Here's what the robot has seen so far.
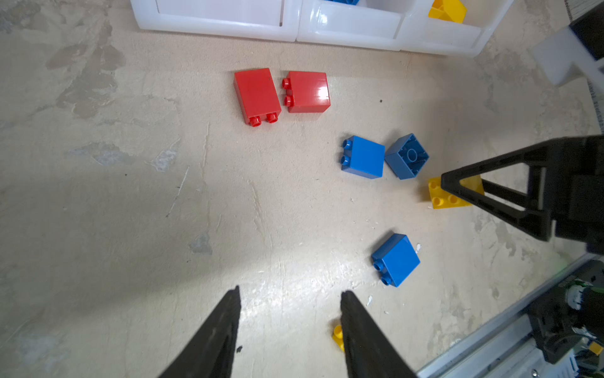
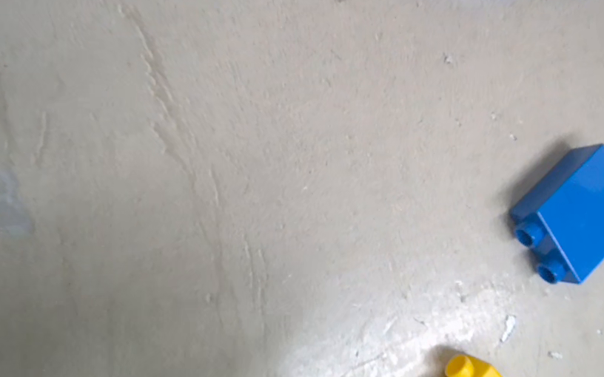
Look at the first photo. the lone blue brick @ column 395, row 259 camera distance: 20.7 cm
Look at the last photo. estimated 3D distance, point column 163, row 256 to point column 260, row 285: 3.0 cm
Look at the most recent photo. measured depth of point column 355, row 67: 16.9 cm
